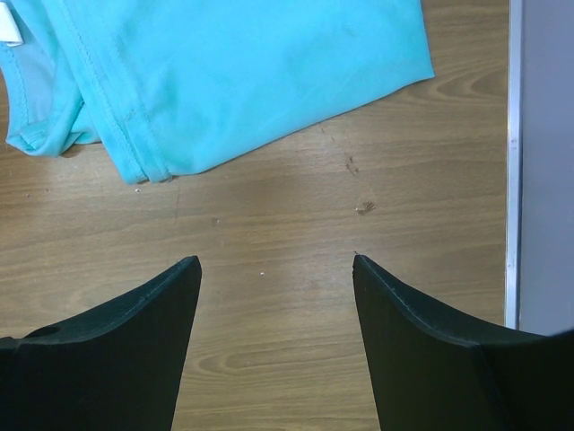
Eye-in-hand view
The left/right gap between the gripper fingers and the teal cloth seen at (184, 84) measures 7.1 centimeters to the left.
The approach depth from the fingertips to the teal cloth seen at (184, 84) is about 16.3 centimeters.
